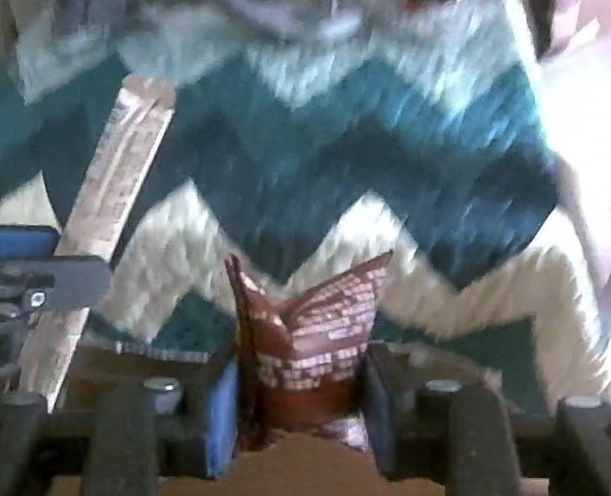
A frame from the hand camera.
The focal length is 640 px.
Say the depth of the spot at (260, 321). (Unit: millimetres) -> 123 millimeters.
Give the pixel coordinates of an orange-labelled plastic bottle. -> The camera can't see the orange-labelled plastic bottle from here.
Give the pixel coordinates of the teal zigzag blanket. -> (320, 156)
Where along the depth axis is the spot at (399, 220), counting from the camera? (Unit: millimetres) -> 480 millimeters.
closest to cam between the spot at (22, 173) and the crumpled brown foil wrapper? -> The crumpled brown foil wrapper.
